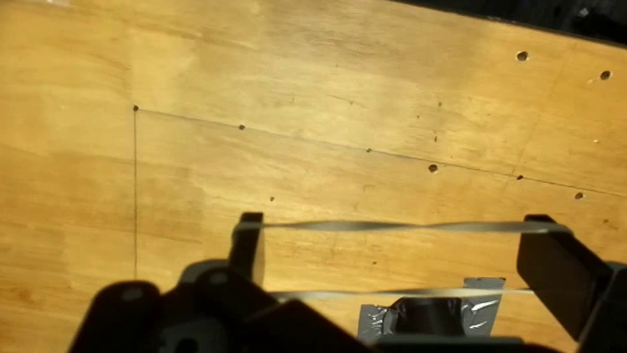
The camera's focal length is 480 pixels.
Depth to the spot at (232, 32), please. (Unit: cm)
Maybe 42.9 cm.
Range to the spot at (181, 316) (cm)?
Roughly 11.0 cm.
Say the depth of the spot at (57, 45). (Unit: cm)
Around 43.4 cm.
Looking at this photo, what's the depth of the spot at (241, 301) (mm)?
It's 107 mm away.
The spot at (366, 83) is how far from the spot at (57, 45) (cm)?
My estimate is 28.8 cm.
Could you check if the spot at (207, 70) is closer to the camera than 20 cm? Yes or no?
No.
